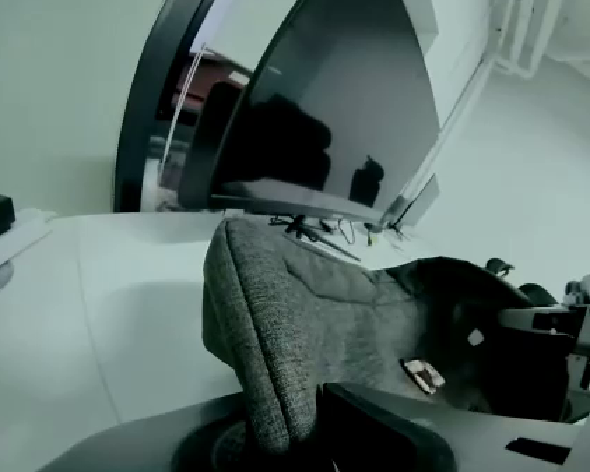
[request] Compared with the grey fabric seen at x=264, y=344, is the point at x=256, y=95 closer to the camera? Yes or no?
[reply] No
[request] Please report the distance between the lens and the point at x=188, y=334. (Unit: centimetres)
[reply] 19.7 centimetres
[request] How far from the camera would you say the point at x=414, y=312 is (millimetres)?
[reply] 237 millimetres
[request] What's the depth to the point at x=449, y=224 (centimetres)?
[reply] 184.1 centimetres
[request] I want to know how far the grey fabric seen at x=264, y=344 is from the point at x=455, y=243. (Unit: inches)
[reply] 93.0 inches
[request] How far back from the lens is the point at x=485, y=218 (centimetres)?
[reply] 162.8 centimetres
